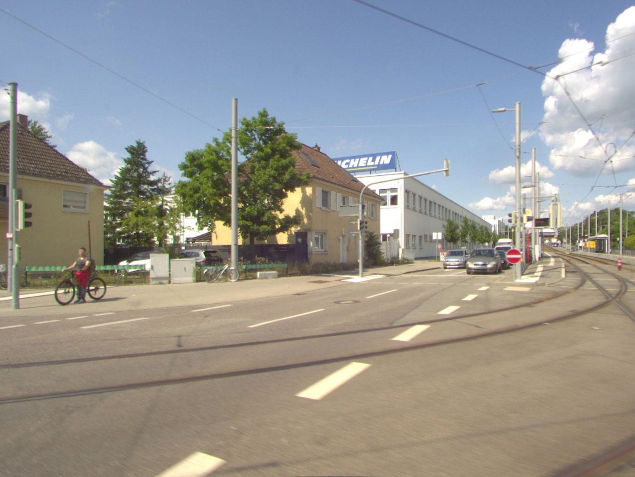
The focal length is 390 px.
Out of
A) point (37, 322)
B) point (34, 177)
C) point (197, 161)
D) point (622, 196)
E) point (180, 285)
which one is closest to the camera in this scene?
point (37, 322)

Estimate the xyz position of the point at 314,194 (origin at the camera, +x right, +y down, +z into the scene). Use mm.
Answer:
(-170, -2845, 26219)

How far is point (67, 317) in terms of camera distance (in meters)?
10.1

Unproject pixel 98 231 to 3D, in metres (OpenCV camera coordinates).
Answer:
(-16.29, -0.50, 29.65)

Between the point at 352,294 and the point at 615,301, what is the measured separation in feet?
26.3

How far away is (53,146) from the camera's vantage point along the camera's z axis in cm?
2880

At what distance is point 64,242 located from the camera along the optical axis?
27.5 m

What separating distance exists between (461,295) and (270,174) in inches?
469

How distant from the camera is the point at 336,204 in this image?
29.0 metres

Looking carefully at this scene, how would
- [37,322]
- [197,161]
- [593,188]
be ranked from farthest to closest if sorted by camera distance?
[593,188] → [197,161] → [37,322]

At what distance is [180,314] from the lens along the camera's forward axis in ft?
33.5

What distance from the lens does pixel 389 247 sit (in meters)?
43.2

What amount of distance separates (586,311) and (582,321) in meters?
1.72

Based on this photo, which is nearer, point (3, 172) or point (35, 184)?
point (3, 172)

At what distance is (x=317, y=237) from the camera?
88.6 feet

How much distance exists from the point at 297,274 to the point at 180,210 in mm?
7174

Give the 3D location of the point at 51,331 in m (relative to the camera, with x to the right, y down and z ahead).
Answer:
(-5.33, 1.79, 7.99)

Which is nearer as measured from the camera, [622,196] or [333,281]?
[333,281]

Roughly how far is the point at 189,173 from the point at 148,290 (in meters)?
8.90

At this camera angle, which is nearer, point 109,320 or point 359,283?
point 109,320

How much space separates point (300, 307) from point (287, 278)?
33.7 feet

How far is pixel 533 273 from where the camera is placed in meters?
21.5

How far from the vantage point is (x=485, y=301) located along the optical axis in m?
11.2
